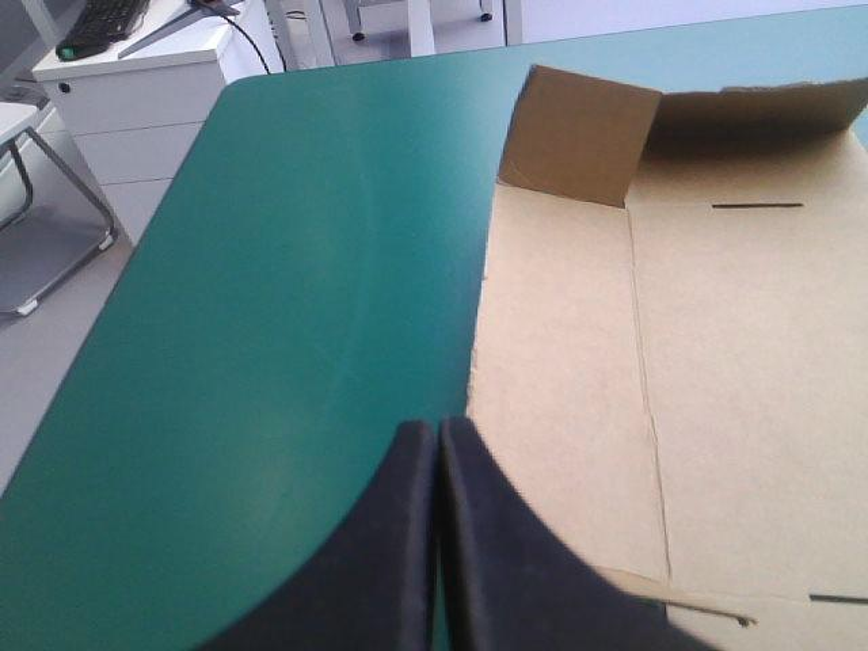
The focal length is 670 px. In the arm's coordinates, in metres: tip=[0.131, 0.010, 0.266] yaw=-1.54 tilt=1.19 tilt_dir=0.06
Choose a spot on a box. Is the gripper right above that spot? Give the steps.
Box: pixel (667, 392)
Going straight down, the gripper lands: below the picture
Gap right in the picture ≈ 0.117 m
Gap up in the picture ≈ 0.173 m
Picture right, in the arm's axes = (cos(yaw), sin(yaw)) = (cos(-1.54), sin(-1.54)) = (0.031, -1.000)
Picture up, in the arm's axes = (-sin(yaw), cos(yaw)) = (1.000, 0.031)
Move = gap right × picture right + gap up × picture up = 0.117 × (0.031, -1.000) + 0.173 × (1.000, 0.031) = (0.177, -0.112) m
Goal = tip + move = (0.131, 0.010) + (0.177, -0.112) = (0.308, -0.102) m
Length of the move = √(0.177² + (-0.112)²) = 0.209 m
Lined up (within 0.02 m)? 0.209 ≥ 0.02, so no
